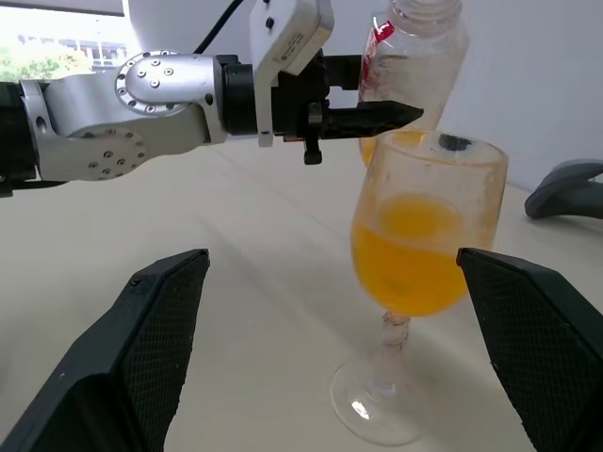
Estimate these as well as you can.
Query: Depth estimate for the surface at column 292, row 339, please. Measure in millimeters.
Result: 296 mm.
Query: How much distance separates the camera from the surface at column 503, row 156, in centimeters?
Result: 16.0 cm.
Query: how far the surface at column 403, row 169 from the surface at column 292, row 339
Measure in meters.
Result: 0.185 m.
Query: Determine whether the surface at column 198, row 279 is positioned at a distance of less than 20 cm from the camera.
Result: Yes.
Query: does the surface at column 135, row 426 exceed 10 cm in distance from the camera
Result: No.
